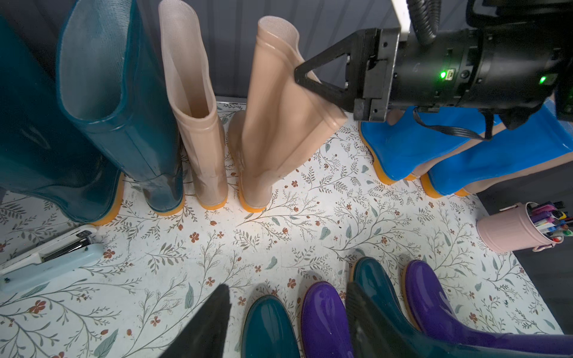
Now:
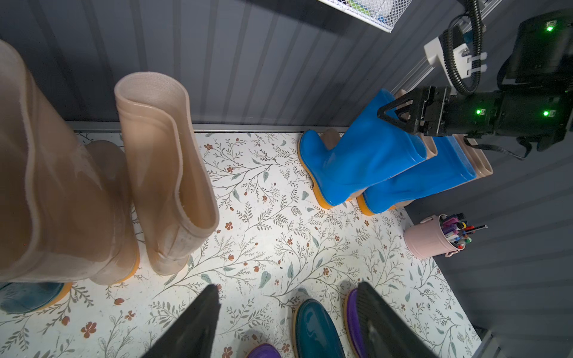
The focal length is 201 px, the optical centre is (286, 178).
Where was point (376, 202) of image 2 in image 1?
[444, 183]
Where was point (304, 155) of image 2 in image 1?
[365, 132]
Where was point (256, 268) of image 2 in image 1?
[317, 223]
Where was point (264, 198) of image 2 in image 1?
[326, 166]
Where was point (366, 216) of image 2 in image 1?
[431, 198]
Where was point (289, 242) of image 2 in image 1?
[348, 207]
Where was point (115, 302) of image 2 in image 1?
[211, 223]
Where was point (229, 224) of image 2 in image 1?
[295, 182]
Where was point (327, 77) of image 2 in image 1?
hidden
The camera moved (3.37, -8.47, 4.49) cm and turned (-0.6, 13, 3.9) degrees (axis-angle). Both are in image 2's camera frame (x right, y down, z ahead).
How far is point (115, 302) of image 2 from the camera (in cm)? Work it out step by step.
In image 1: (211, 223)
Lens distortion: small, but non-square pixels can throw off triangulation
Depth by eye: about 29.9 cm
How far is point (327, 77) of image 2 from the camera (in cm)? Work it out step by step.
In image 1: hidden, so can't triangulate
Depth by eye: about 56.6 cm
